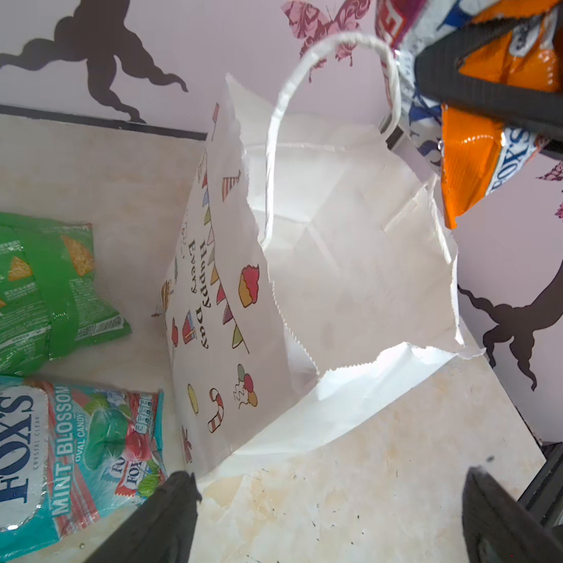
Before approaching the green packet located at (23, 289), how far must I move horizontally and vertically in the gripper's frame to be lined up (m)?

In the gripper's frame, pointing the fingers straight at the green packet located at (23, 289) calls for a shift of 0.260 metres to the left and 0.043 metres down.

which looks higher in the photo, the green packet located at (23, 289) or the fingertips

The green packet located at (23, 289) is higher in the photo.

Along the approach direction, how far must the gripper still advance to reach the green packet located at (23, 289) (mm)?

The fingertips would come level with the green packet located at (23, 289) after a forward move of 212 millimetres.

